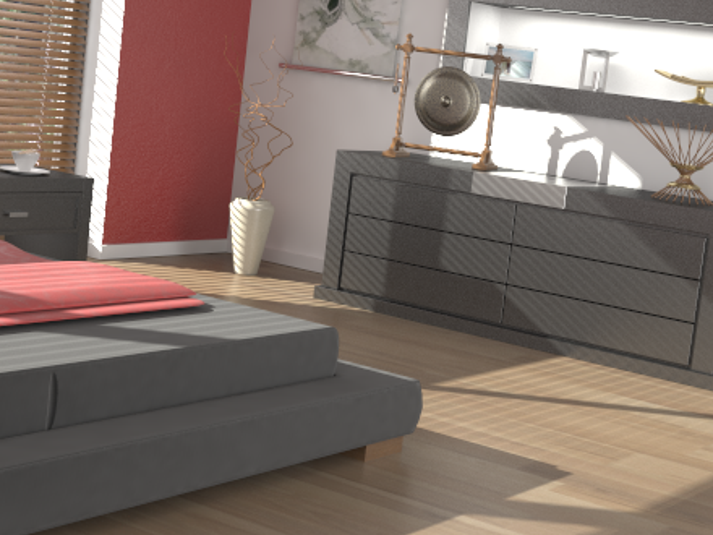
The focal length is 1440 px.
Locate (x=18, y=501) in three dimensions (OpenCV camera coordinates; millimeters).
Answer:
(-596, 414, 2608)

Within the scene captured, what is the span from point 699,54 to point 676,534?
294 cm

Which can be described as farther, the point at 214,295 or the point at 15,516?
the point at 214,295

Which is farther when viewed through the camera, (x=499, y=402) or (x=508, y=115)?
(x=508, y=115)

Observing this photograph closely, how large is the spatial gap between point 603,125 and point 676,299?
3.33ft

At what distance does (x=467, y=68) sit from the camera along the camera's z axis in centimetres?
607

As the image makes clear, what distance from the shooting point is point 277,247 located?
6.68m

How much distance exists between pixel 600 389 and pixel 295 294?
1627 millimetres

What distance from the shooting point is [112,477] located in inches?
110

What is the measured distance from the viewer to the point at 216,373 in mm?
3225

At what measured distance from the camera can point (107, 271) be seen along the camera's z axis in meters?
3.72

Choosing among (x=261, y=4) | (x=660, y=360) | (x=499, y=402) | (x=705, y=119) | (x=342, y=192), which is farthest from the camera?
(x=261, y=4)

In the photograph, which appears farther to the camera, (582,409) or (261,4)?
(261,4)

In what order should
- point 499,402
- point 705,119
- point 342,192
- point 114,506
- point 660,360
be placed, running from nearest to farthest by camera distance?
point 114,506
point 499,402
point 660,360
point 705,119
point 342,192

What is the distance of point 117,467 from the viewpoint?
280cm

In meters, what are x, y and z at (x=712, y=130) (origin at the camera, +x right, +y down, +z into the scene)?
(1.23, -0.47, 4.88)

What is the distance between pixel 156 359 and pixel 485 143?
9.29 feet

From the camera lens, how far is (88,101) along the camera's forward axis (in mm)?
6227

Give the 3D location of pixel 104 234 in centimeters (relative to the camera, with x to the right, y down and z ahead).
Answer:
(-107, -14, 622)

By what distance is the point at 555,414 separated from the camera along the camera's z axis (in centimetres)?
425

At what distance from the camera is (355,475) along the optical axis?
3.41 metres

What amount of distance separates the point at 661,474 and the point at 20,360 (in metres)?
1.71

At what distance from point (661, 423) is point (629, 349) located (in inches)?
31.0
